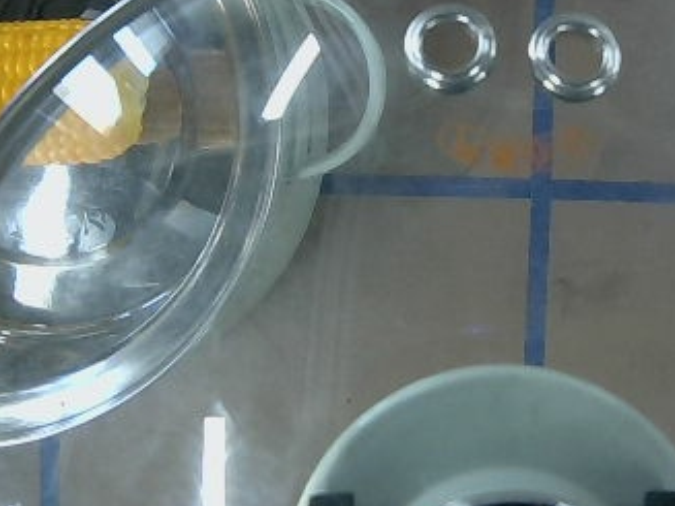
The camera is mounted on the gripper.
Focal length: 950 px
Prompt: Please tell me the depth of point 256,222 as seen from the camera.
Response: around 29.1 cm

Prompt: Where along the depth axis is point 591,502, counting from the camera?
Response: around 14.0 cm

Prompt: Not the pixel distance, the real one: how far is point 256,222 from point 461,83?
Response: around 8.1 cm

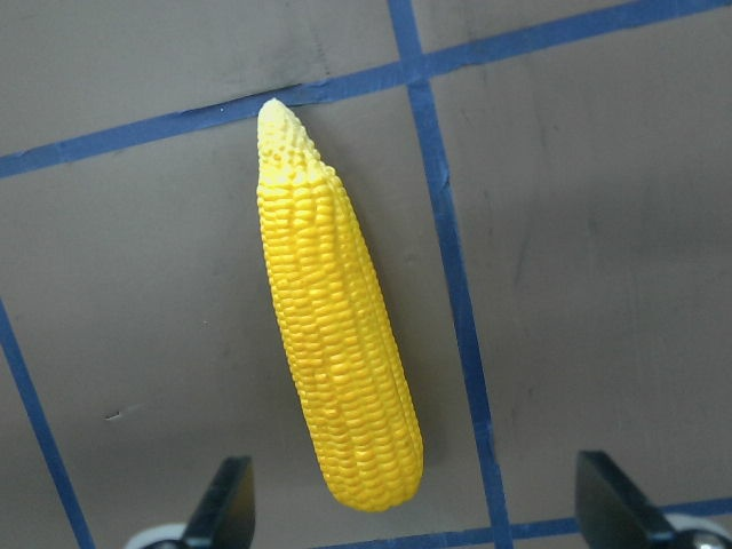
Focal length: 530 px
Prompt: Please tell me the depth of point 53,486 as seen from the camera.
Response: around 30.2 cm

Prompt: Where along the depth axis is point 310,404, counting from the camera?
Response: around 22.9 cm

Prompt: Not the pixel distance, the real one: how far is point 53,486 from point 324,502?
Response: around 15.7 cm

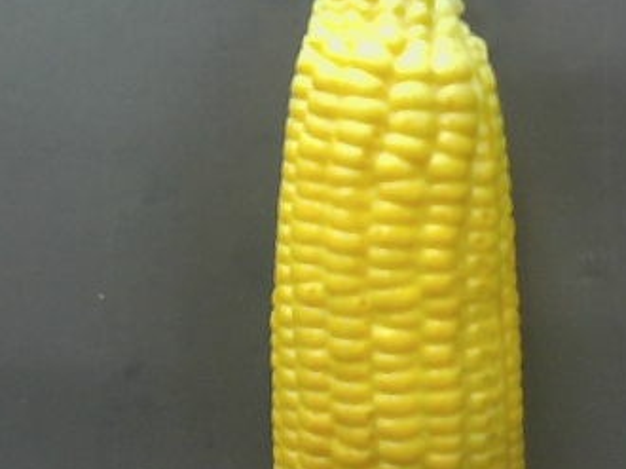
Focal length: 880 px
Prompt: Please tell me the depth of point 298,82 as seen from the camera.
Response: around 15.2 cm

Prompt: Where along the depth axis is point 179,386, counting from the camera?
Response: around 21.0 cm

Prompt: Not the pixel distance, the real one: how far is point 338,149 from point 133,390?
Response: around 9.6 cm

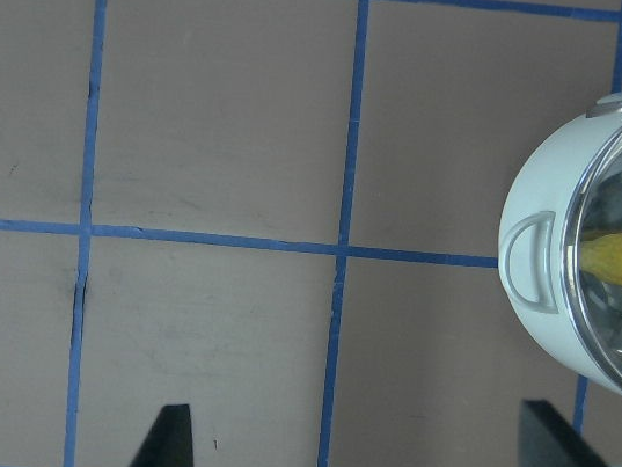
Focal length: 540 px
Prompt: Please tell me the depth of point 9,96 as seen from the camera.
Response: around 48.9 cm

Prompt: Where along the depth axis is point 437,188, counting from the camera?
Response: around 49.9 cm

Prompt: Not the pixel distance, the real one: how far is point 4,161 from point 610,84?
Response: around 56.8 cm

